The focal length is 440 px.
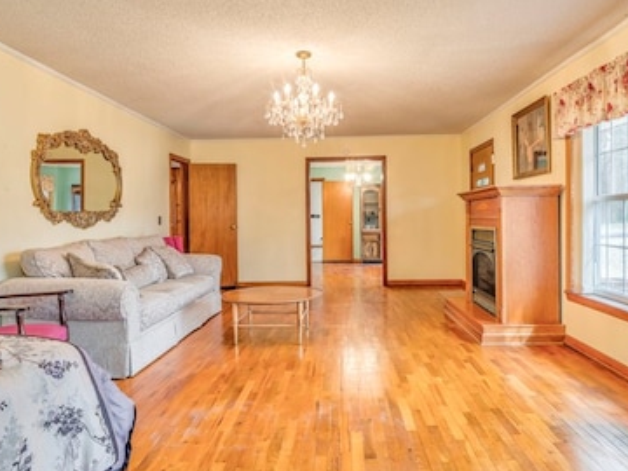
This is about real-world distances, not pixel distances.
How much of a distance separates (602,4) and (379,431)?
9.28 feet

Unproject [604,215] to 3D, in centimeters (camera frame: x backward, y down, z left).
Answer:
(-341, -17, -235)

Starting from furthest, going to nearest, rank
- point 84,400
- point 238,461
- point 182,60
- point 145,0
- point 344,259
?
1. point 344,259
2. point 182,60
3. point 145,0
4. point 238,461
5. point 84,400

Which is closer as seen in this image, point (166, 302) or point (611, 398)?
point (611, 398)

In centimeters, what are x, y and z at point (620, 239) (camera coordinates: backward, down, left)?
(-324, 3, -235)

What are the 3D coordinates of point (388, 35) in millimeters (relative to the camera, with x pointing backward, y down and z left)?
(-3029, -1420, -535)

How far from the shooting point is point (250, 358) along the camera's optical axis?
3603mm

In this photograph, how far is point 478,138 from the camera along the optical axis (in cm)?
599

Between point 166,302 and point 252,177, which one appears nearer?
point 166,302

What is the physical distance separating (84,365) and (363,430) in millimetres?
1437

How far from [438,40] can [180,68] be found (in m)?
2.13

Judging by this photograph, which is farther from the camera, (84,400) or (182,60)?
(182,60)

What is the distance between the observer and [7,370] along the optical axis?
4.30 ft

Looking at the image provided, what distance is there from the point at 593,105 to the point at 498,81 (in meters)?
1.22

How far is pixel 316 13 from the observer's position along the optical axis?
8.81 ft

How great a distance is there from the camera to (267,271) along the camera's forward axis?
7.28 m

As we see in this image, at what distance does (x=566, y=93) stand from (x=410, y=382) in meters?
2.61

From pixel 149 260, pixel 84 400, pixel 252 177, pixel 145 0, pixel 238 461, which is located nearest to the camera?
pixel 84 400

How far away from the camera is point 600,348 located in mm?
3218

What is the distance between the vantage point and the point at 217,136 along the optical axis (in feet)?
22.6

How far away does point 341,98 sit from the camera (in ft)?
15.4

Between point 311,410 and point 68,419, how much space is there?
4.89 ft

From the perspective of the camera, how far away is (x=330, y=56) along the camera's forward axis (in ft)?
11.3
